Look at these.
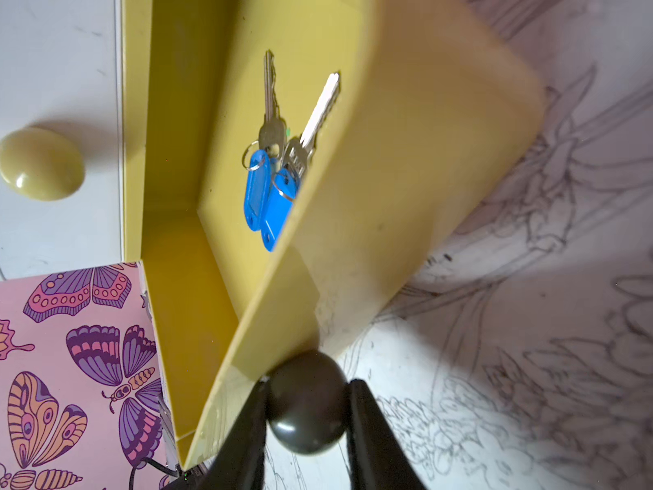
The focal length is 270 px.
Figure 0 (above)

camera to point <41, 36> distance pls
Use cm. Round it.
9 centimetres.
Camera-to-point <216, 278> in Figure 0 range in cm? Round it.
22 centimetres.
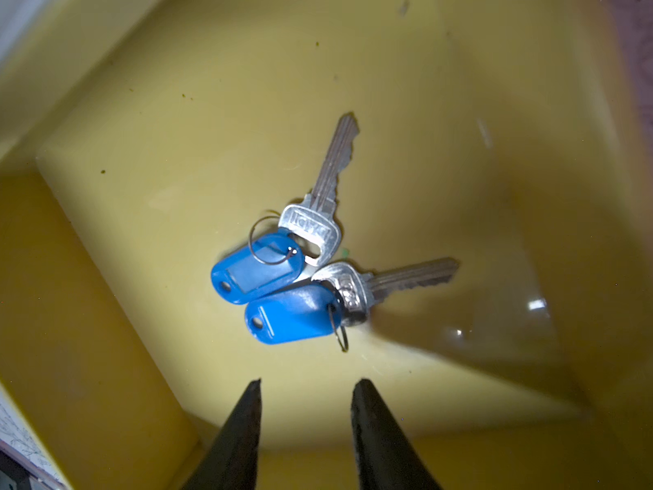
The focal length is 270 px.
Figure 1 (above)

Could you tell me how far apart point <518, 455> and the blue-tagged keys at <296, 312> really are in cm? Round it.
9 centimetres.
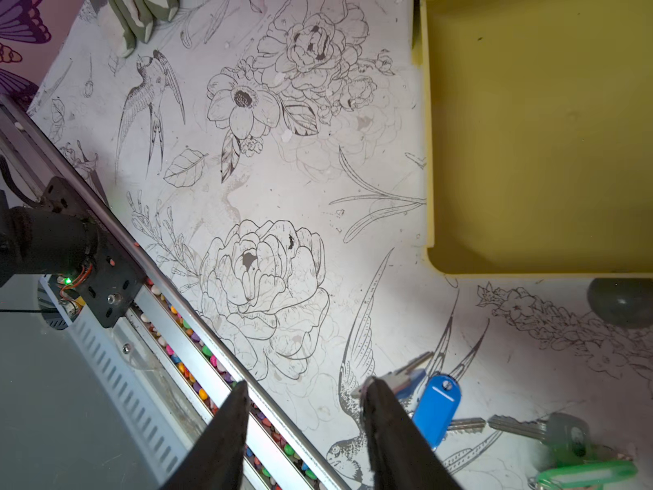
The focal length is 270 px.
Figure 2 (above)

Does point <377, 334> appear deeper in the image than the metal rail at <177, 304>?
No.
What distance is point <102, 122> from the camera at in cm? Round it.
33 centimetres.
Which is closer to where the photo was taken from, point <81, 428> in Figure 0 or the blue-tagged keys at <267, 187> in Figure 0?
The blue-tagged keys at <267, 187> in Figure 0.
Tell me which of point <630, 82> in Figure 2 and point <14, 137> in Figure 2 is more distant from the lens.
Point <14, 137> in Figure 2.
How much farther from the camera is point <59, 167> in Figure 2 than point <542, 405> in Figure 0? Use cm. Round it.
26 centimetres.
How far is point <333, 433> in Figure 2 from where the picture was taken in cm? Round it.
22 centimetres.
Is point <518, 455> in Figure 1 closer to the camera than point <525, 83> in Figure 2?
Yes.
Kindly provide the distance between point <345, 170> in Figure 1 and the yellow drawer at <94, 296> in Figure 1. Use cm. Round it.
15 centimetres.
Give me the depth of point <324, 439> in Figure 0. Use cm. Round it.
8 centimetres.
